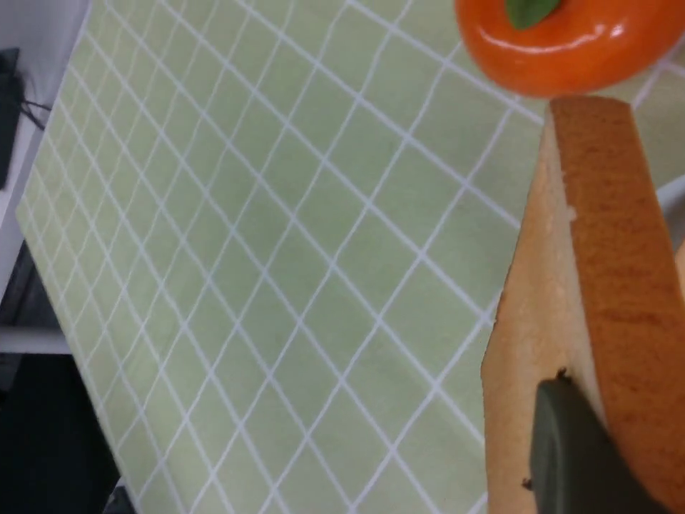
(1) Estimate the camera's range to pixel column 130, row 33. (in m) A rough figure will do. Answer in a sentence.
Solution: From where the picture was taken, pixel column 130, row 33 is about 0.63 metres away.
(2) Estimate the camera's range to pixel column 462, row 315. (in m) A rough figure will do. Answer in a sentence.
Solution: From where the picture was taken, pixel column 462, row 315 is about 0.30 metres away.
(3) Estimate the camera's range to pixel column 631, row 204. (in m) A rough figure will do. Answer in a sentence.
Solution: From where the picture was taken, pixel column 631, row 204 is about 0.12 metres away.
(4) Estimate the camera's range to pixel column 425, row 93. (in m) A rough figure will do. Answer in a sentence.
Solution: From where the picture was taken, pixel column 425, row 93 is about 0.34 metres away.
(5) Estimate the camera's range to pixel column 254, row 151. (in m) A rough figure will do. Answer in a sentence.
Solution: From where the picture was taken, pixel column 254, row 151 is about 0.45 metres away.
